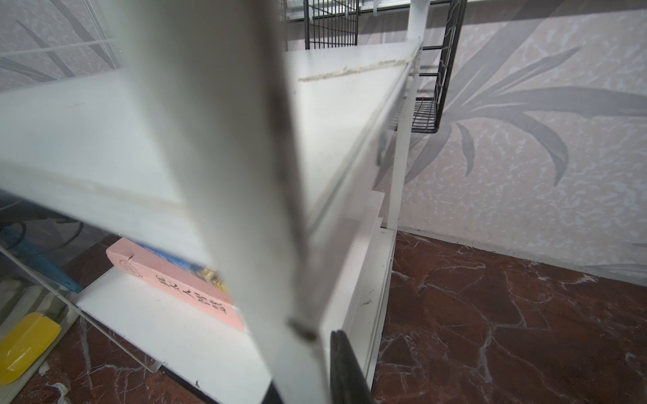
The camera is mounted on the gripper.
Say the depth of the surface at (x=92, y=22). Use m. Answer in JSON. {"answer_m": 0.544}
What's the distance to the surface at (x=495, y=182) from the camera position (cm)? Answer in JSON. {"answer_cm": 41.4}
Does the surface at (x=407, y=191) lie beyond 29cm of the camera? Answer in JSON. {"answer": true}
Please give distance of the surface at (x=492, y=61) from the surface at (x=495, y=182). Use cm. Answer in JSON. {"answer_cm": 19.2}
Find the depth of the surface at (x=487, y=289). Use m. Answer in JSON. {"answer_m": 0.383}
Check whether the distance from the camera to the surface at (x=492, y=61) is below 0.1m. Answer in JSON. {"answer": false}
